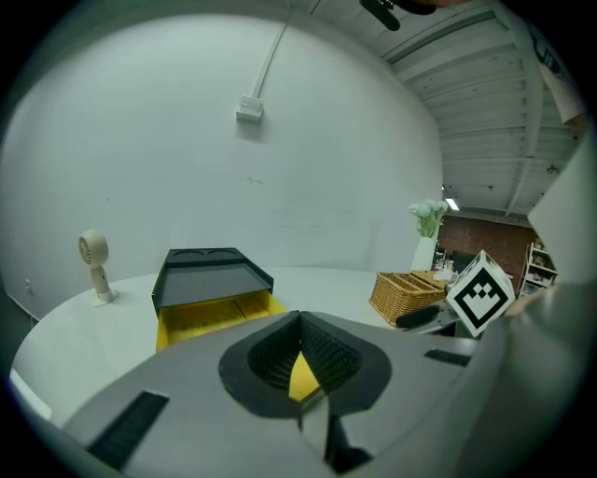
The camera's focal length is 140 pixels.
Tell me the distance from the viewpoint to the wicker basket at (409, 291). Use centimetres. The camera sees the wicker basket at (409, 291) at a depth of 24.4 cm.
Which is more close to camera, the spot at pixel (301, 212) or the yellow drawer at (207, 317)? Measured from the camera, the closer of the spot at pixel (301, 212) and the yellow drawer at (207, 317) is the yellow drawer at (207, 317).
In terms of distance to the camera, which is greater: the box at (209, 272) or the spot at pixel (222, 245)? Between the box at (209, 272) and the spot at pixel (222, 245), the one lying at greater depth is the spot at pixel (222, 245).
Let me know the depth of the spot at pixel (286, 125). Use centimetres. The depth of the spot at pixel (286, 125) is 47.8 cm.
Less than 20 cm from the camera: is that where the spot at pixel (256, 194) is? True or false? false
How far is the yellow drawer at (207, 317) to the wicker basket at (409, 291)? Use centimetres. The Euclidean distance from the yellow drawer at (207, 317) to the wicker basket at (409, 291) measures 40.5 cm.
